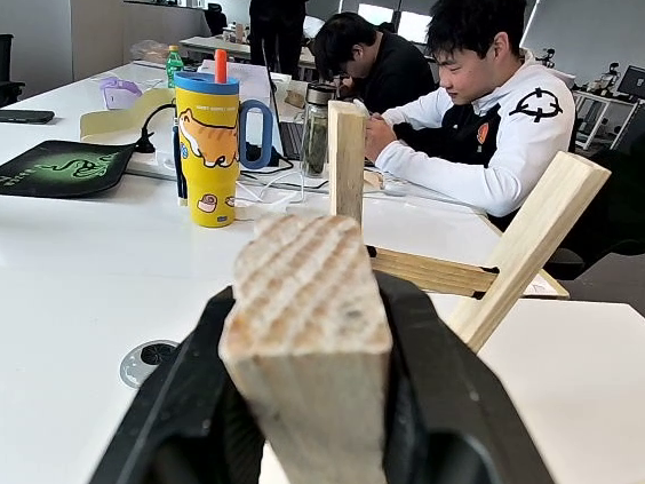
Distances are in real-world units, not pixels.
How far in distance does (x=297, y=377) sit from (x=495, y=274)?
0.244m

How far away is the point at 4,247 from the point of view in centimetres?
42.6

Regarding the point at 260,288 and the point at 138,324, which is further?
the point at 138,324

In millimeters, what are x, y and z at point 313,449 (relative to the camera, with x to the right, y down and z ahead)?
(-2, 42, 68)

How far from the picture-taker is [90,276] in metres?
0.404

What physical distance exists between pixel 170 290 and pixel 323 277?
0.384m

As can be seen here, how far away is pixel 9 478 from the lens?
0.719ft

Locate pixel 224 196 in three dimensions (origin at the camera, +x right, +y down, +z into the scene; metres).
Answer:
(-0.148, -0.069, 0.525)

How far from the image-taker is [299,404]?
0.061 metres

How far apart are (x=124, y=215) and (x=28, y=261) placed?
14.6 centimetres

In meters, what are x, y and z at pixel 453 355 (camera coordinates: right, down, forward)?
(0.023, 0.020, 0.060)

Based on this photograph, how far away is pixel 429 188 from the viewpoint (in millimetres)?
823

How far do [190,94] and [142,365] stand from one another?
32.7 centimetres

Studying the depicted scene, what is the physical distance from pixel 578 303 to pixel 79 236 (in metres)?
0.702

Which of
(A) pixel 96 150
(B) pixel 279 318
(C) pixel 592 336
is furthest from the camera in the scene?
(A) pixel 96 150

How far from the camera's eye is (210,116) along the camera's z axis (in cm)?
45.7

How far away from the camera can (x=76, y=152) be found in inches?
28.07

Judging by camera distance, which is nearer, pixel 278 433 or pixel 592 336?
pixel 278 433

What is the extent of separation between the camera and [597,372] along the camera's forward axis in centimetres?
38.7

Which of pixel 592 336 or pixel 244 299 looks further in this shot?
pixel 592 336

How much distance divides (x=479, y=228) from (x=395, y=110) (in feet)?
2.162

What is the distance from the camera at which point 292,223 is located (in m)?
0.083

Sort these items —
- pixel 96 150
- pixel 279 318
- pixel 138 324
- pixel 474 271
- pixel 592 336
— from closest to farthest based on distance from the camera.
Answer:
pixel 279 318, pixel 474 271, pixel 138 324, pixel 592 336, pixel 96 150
